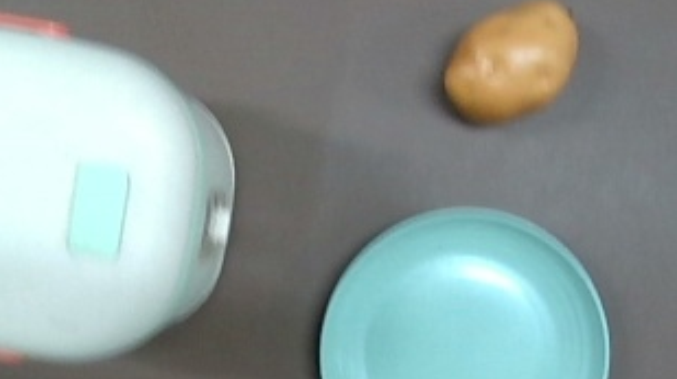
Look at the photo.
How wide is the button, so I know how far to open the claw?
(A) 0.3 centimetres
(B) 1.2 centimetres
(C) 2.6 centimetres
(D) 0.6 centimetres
C
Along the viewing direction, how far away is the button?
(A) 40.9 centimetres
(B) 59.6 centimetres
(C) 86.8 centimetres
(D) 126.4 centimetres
A
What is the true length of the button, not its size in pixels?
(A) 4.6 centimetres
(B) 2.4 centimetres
A
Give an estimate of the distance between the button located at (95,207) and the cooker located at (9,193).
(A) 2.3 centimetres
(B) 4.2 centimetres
B
